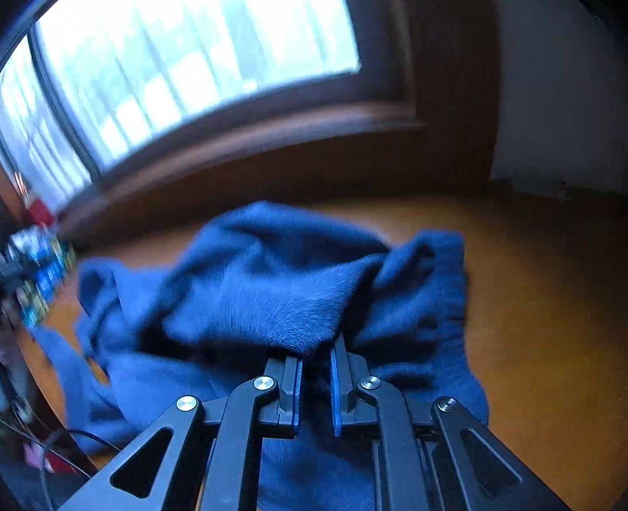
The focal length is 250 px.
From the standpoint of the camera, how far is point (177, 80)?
0.36 m

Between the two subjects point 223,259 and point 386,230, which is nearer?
point 223,259

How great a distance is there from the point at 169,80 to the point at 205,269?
0.48 meters

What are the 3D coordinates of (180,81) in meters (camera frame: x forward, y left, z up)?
(0.367, 0.271, 0.361)

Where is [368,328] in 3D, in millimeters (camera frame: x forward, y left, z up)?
(128, -29, -39)

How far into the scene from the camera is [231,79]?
0.38 m

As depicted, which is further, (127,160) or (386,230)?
(127,160)

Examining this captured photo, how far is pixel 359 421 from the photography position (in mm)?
58

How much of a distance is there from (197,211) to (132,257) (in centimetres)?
19.3

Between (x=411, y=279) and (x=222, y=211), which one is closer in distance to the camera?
(x=411, y=279)

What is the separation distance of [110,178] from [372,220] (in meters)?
0.67

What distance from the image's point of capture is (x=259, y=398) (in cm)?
6.6

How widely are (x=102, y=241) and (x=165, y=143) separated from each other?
33.8 centimetres

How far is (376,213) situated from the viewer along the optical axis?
1.179 feet

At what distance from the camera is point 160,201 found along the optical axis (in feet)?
1.42

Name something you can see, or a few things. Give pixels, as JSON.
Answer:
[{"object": "wooden table", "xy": [548, 299]}, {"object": "white wall", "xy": [564, 91]}, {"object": "fuzzy blue sweater", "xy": [267, 290]}]

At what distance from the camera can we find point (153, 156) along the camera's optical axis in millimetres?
472

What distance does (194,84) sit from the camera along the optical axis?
1.242 ft
